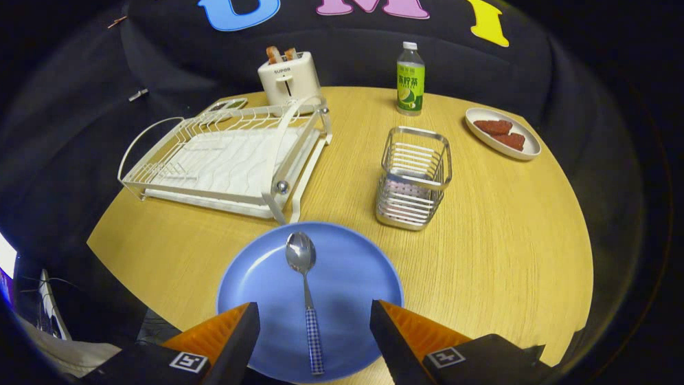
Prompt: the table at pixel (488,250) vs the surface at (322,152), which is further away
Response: the surface at (322,152)

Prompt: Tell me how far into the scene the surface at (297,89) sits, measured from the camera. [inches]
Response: 17 inches

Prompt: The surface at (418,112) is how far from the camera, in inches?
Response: 18 inches

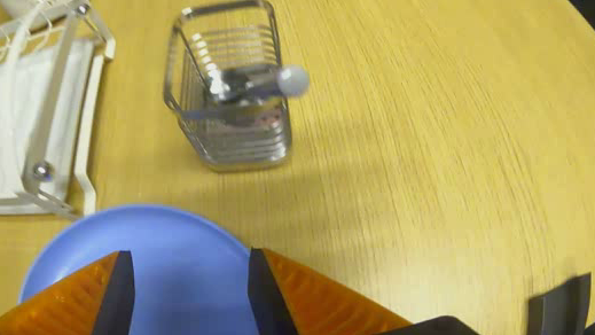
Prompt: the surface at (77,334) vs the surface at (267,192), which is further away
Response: the surface at (267,192)

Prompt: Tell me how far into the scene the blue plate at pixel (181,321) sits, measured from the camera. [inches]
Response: 9 inches

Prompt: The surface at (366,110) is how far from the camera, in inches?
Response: 11 inches

